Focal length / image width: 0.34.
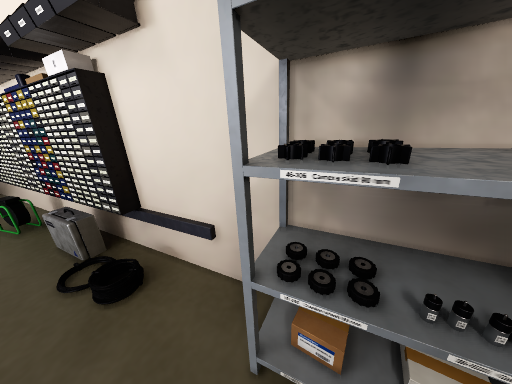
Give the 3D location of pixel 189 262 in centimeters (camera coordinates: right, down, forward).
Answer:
(-53.5, 56.7, 151.5)

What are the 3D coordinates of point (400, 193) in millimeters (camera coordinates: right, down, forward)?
(558, 6, 727)

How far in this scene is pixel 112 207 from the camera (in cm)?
145.9

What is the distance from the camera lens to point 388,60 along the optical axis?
621mm

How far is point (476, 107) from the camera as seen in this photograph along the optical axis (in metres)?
0.569

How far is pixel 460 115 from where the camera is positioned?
58.9cm

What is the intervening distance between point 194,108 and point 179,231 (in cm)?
84.0

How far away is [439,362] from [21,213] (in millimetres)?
3534

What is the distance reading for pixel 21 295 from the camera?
4.201ft

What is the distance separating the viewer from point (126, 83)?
1181mm

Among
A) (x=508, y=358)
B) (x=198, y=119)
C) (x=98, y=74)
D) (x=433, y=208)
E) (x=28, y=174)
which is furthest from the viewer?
(x=28, y=174)

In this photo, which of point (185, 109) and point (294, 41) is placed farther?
point (185, 109)

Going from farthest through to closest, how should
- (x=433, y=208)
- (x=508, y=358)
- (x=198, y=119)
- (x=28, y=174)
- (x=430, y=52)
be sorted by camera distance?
(x=28, y=174)
(x=198, y=119)
(x=433, y=208)
(x=430, y=52)
(x=508, y=358)

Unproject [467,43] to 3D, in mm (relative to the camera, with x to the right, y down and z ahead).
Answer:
(603, -423, 537)

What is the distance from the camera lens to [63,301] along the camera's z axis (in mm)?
1219

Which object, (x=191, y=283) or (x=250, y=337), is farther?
(x=191, y=283)

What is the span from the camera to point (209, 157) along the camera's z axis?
108.1cm

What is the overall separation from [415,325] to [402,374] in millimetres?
428

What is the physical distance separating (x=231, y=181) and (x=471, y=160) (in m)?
0.898

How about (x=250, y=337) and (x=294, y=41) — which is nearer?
(x=294, y=41)

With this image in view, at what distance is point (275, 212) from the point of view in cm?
100.6

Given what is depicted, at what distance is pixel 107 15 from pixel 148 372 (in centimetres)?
165.7

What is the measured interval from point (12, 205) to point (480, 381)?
3684 mm
